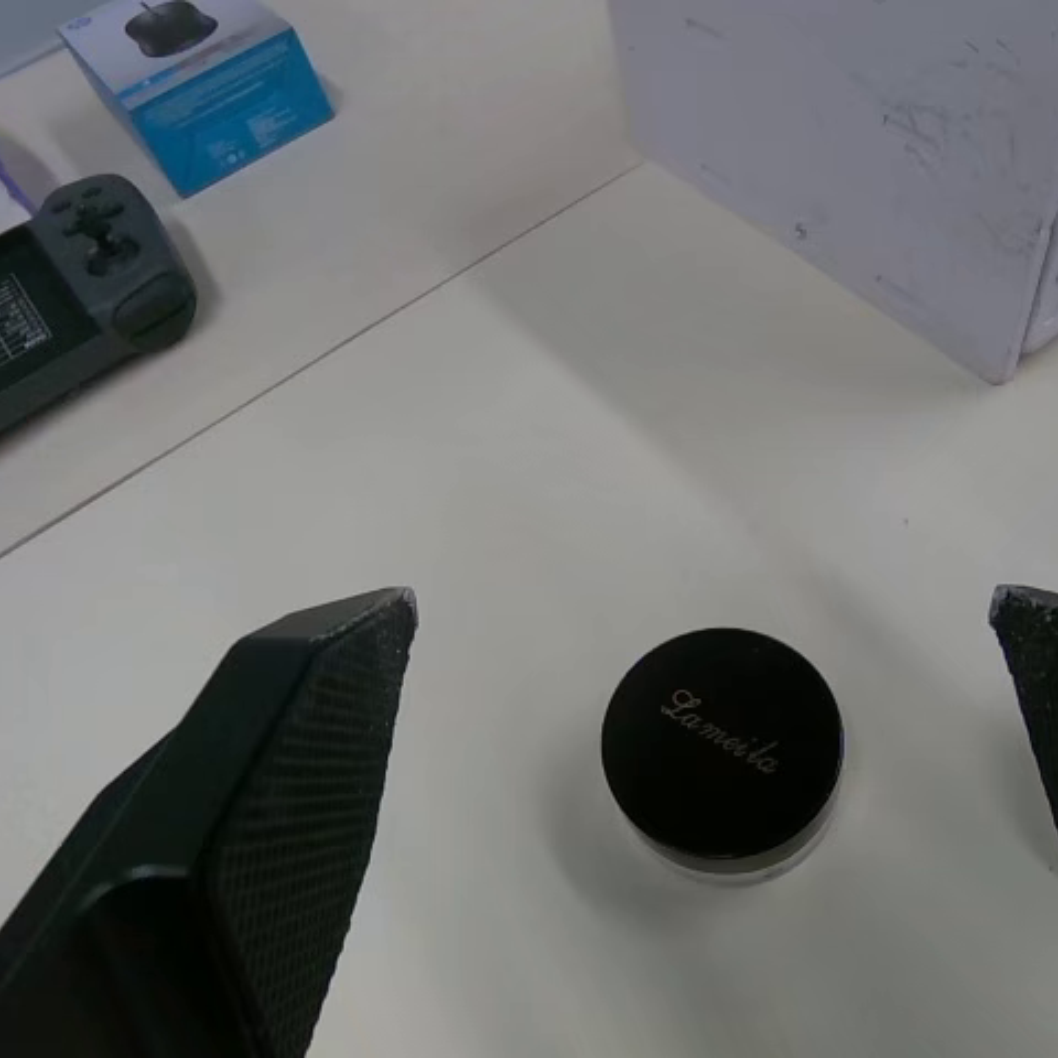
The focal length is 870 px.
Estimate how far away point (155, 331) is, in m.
0.33
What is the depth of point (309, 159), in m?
0.41
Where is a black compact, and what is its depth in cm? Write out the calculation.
Position in the image: (721, 752)
Opposite edges: (602, 749), (843, 749)
Apparent size = 843 - 602 = 241 px
Actual size: about 5.2 cm
Distance = focal length * actual size / apparent size = 870 * 5.2 / 241 = 18.8 cm
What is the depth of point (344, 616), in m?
0.09
